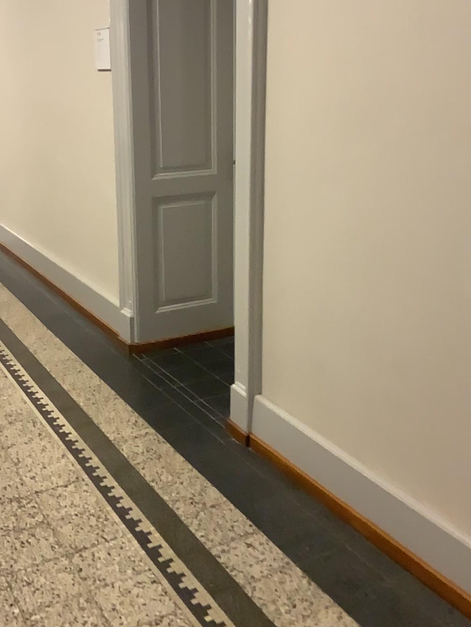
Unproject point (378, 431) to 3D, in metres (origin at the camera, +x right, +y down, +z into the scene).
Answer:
(0.46, 0.38, 2.47)

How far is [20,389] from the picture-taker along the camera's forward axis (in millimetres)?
3579

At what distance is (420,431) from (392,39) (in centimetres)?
116

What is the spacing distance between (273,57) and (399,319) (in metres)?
1.06

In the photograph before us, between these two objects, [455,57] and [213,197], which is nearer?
[455,57]

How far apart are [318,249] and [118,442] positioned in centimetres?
120

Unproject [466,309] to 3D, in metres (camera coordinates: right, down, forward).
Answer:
(0.63, -0.01, 2.05)

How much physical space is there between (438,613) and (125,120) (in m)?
2.67

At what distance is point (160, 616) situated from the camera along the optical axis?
2.15m

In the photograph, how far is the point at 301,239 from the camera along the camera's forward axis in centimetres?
266

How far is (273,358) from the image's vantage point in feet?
9.69

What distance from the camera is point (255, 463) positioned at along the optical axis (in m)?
2.98

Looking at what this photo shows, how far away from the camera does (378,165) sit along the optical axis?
2.25 metres

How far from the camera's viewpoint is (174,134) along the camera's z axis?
3896mm

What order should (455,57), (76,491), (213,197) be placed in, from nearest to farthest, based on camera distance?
(455,57), (76,491), (213,197)

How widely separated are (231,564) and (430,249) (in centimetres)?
114

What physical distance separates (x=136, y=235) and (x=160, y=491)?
5.29ft

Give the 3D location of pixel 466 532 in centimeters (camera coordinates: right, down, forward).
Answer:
(65, 62, 218)

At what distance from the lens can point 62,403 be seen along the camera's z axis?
3.45 meters

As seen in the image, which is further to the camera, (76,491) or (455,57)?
(76,491)

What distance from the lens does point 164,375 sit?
3823mm

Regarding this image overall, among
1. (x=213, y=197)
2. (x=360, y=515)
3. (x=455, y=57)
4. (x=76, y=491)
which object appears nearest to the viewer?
(x=455, y=57)
